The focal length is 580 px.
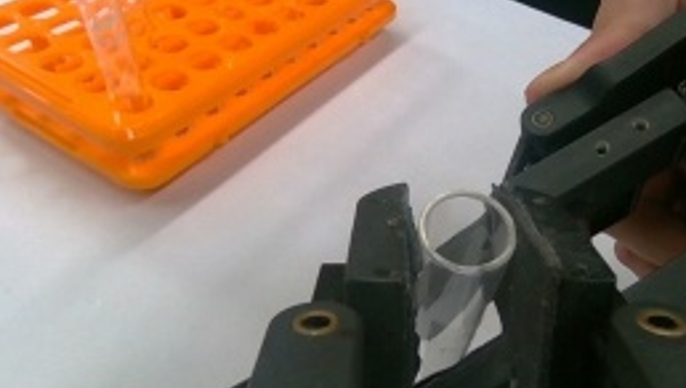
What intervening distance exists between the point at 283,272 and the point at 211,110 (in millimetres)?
94

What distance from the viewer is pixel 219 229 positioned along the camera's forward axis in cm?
28.0

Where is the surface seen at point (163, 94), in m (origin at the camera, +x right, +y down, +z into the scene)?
(-0.080, -0.045, 0.272)

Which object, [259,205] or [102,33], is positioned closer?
[102,33]

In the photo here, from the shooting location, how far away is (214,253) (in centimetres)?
26.9

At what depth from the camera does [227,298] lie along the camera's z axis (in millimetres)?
252

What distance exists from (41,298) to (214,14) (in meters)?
0.17

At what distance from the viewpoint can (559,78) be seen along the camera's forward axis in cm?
13.6

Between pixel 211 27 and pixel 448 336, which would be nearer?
pixel 448 336

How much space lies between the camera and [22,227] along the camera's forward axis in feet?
0.89

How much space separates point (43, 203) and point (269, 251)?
10.9cm

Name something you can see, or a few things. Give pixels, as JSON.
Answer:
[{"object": "clear glass test tube", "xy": [458, 272]}]

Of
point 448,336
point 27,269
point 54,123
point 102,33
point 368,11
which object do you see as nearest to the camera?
point 448,336

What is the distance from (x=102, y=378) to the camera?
8.75 inches

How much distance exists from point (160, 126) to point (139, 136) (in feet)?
0.03

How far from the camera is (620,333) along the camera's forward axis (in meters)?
0.07

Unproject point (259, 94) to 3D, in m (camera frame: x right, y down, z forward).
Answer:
(-0.044, -0.053, 0.320)

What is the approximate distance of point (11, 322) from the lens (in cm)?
23.7
